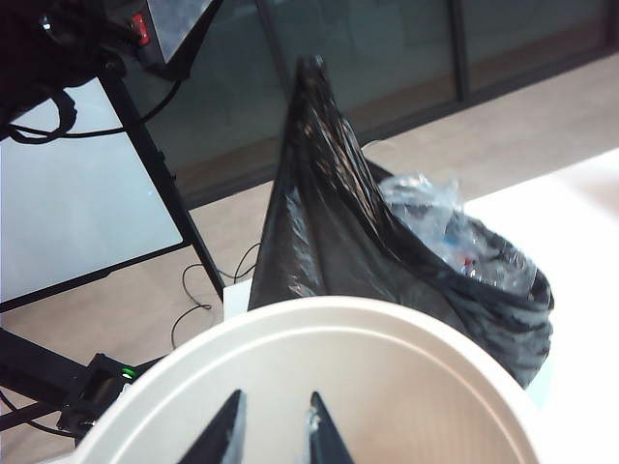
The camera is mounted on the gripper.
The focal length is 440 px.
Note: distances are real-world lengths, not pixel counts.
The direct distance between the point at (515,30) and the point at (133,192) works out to eight feet.
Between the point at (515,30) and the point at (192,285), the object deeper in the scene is the point at (515,30).
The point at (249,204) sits nine feet from the camera.
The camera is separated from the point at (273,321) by one foot.
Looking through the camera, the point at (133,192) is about three feet away.
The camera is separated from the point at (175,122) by nine feet.
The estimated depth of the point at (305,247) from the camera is one foot.
